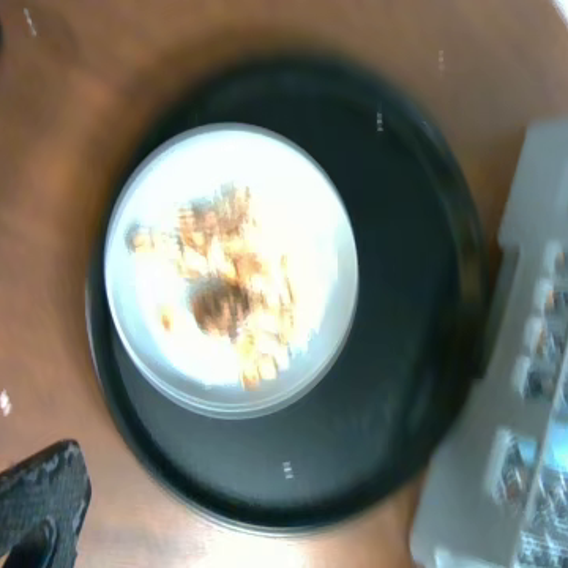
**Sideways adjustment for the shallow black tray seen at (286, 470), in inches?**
1.6 inches to the left

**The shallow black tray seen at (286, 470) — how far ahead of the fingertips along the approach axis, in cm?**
~21.7 centimetres

